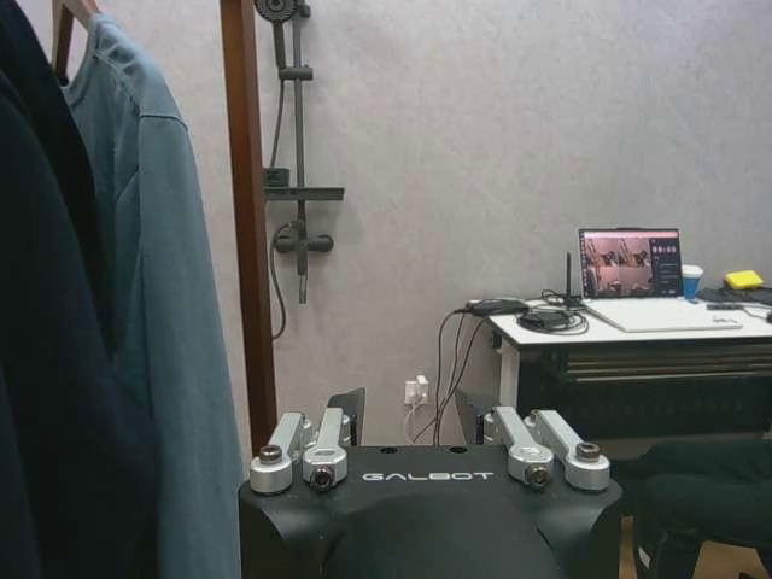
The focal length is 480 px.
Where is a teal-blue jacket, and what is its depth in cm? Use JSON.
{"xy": [157, 314], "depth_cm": 32.9}
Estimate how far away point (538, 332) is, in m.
1.28
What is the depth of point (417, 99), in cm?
154.5
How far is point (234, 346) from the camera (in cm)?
163.6
